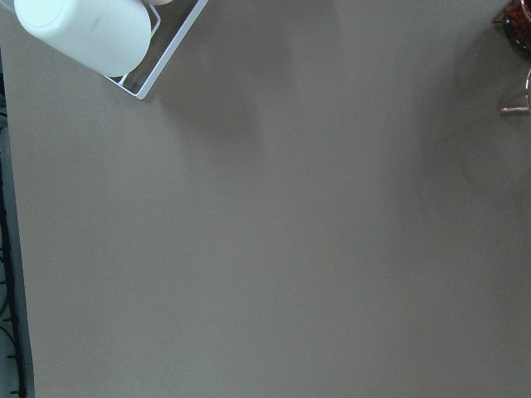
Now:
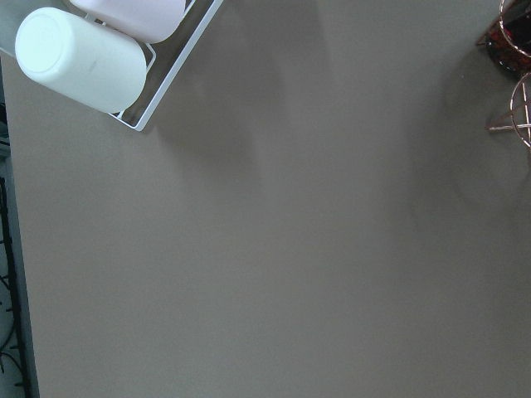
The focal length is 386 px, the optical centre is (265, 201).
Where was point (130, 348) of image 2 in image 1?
[126, 320]
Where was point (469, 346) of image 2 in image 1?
[468, 328]
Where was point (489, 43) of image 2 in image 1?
[507, 21]
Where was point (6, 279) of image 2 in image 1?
[0, 251]
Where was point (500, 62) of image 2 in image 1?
[517, 41]
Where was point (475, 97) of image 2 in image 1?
[489, 76]
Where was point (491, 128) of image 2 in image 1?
[503, 109]
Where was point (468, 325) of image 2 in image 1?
[468, 308]
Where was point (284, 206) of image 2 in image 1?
[287, 182]
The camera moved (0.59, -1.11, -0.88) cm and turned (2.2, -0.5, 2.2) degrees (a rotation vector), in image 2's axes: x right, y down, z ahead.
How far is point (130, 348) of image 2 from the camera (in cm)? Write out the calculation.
In image 1: (126, 320)
Lens distortion: small
With the camera's turn undone = (126, 320) rotated by (-2.2, 0.5, -2.2) degrees = (133, 341)
Parallax in y = 341 - 348 = -7 px, too small to triangulate
Depth ≈ 42.8 cm
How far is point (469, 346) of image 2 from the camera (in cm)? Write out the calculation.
In image 1: (468, 328)
Lens distortion: small
With the camera's turn undone = (468, 328) rotated by (-2.2, 0.5, -2.2) degrees = (480, 337)
Parallax in x = 480 - 469 = 11 px
Pixels from centre = 480 - 265 = 215 px
Depth = (focal length × move right - pixels from centre × move ahead) / parallax = (386 × 0.59 - 215 × (-0.88)) / 11 = (227.74 - (-189.2)) / 11 = 416.94 / 11 = 37.9 cm
